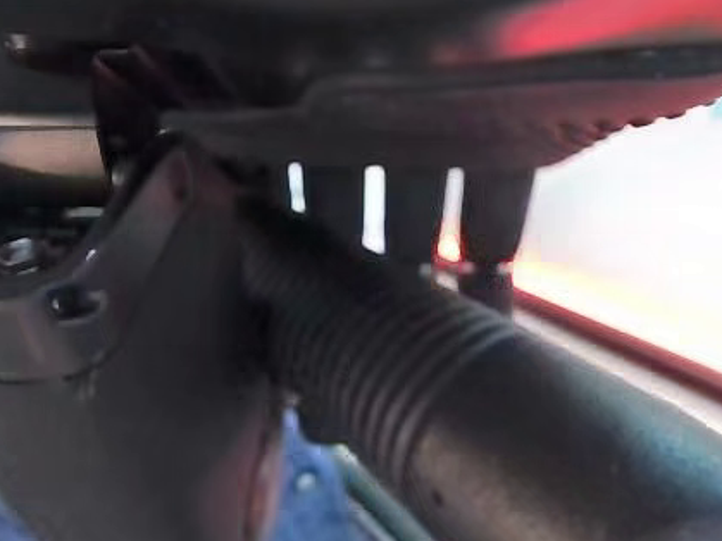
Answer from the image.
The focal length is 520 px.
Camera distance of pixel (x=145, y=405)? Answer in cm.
6.4 cm
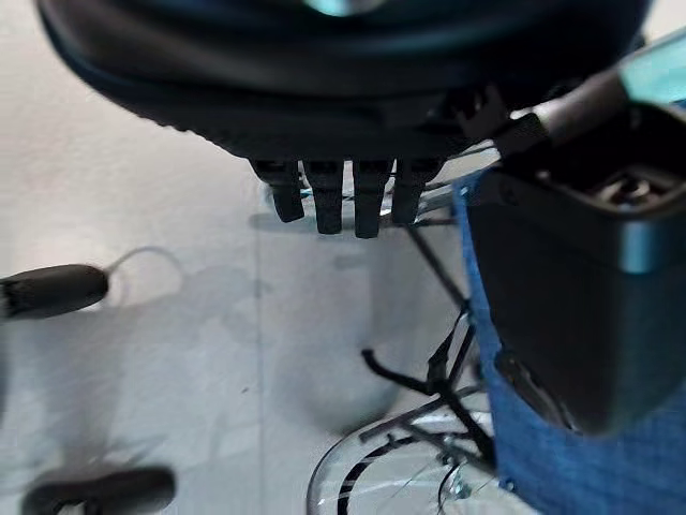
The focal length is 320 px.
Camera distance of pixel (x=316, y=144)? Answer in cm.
7.5 cm
